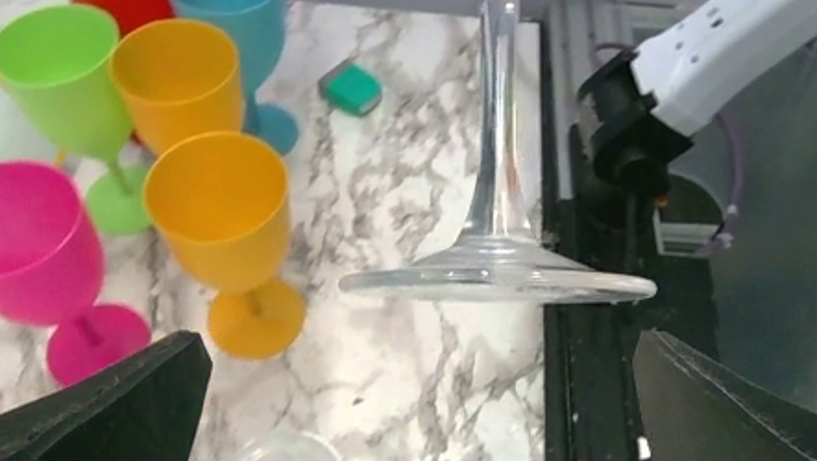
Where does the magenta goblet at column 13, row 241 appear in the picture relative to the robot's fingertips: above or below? Above
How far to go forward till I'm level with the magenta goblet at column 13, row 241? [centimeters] 22 cm
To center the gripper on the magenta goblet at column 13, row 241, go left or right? Left
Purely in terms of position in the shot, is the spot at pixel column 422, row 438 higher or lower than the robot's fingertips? Lower
